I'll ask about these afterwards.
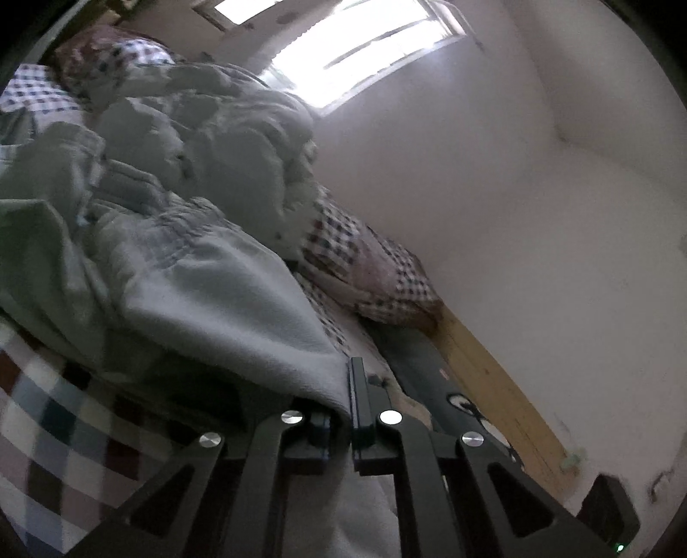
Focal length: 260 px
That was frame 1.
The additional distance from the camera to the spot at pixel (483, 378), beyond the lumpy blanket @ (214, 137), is 0.7 metres.
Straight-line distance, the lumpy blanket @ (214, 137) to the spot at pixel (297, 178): 0.2 metres.
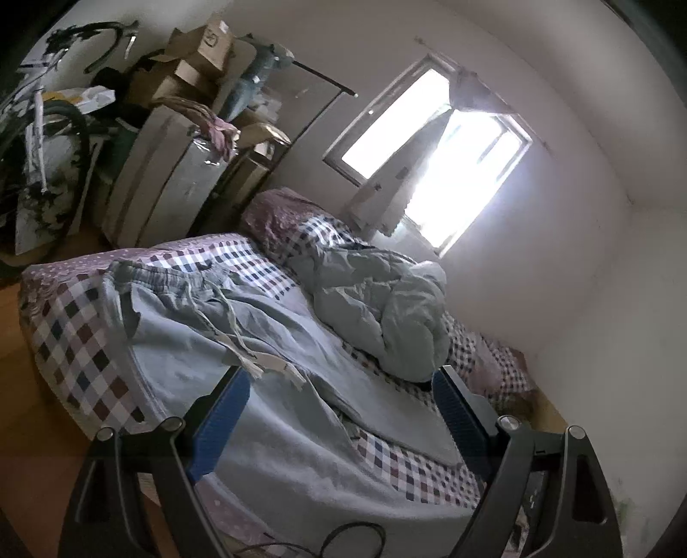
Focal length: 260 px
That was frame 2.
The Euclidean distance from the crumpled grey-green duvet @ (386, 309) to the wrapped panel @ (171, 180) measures 1.0 metres.
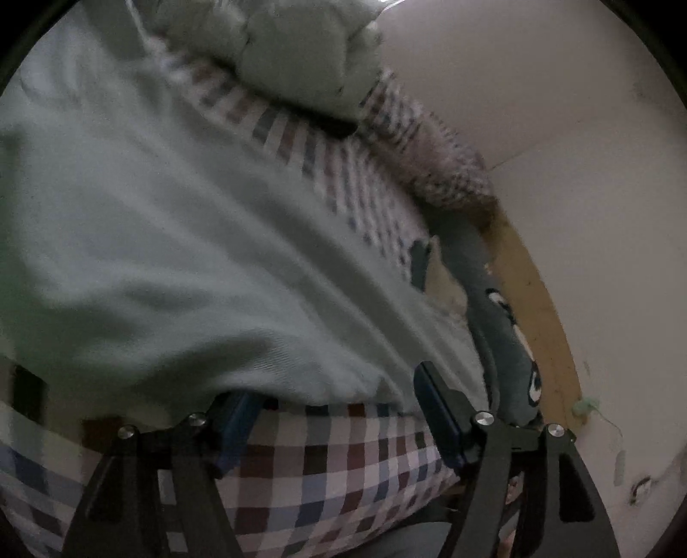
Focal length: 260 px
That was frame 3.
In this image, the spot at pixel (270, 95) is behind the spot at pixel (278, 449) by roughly 0.2 metres.
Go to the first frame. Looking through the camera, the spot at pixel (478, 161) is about 1.4 metres away.
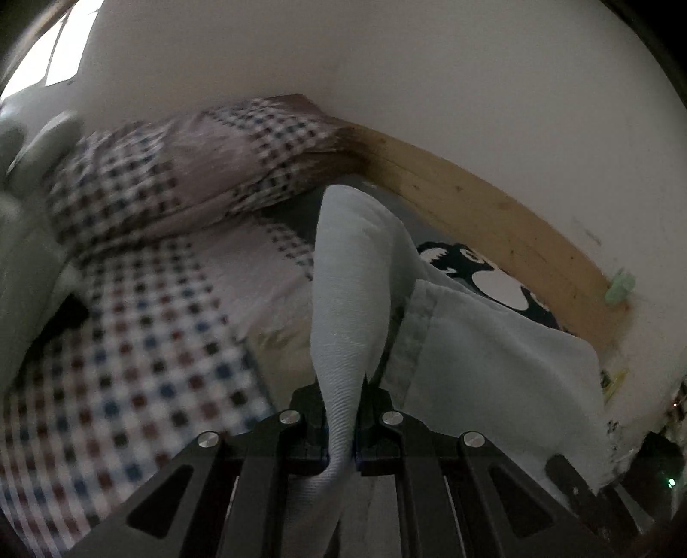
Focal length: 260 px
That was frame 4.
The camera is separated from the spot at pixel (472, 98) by 0.6 metres.
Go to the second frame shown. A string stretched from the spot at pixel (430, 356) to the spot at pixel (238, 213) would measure 1.2 metres.
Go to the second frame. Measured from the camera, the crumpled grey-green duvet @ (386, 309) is 0.9 metres away.
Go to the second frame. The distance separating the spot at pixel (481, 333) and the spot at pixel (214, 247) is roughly 1.7 metres.
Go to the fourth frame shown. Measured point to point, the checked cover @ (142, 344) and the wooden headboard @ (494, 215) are 0.9 metres apart.
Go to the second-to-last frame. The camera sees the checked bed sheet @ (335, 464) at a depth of 0.2 metres.
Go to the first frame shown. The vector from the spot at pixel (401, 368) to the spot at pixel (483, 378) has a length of 0.4 metres.
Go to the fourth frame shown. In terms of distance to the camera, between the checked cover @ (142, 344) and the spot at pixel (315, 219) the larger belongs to the spot at pixel (315, 219).
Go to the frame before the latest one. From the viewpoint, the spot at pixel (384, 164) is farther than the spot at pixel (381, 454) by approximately 0.6 metres.
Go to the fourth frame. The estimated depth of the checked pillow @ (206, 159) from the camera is 0.5 metres.
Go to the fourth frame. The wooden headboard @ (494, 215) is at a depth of 0.7 metres.
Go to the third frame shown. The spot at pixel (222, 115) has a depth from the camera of 0.3 metres.
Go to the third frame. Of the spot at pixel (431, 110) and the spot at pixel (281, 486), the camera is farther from the spot at pixel (431, 110).
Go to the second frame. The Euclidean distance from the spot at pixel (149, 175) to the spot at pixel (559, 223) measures 2.4 metres.
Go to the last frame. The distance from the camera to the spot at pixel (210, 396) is 0.3 metres.
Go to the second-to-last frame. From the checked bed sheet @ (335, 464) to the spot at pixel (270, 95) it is 0.6 metres.
